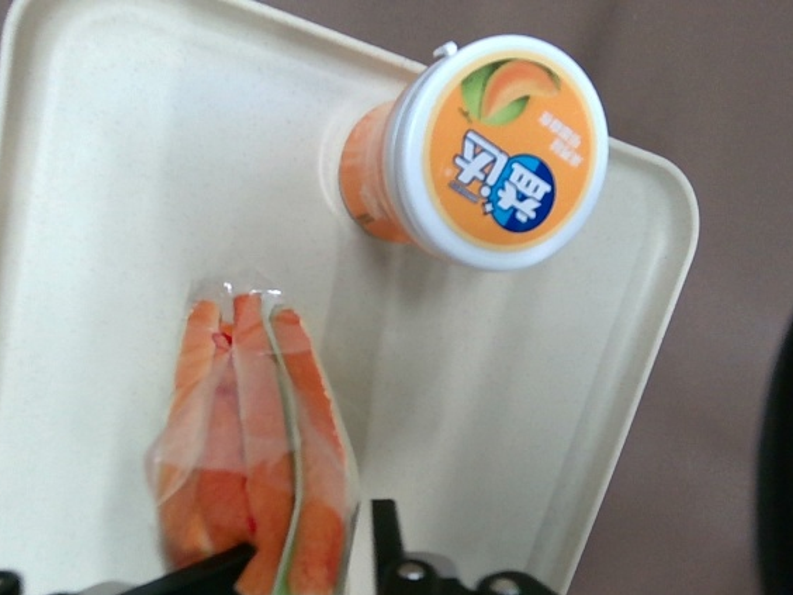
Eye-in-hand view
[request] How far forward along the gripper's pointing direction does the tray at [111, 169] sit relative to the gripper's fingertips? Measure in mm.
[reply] 40 mm
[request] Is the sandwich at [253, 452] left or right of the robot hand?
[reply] left
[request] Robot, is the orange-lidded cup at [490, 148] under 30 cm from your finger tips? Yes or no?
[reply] yes
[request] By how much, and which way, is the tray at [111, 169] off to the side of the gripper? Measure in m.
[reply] left by 0.073 m
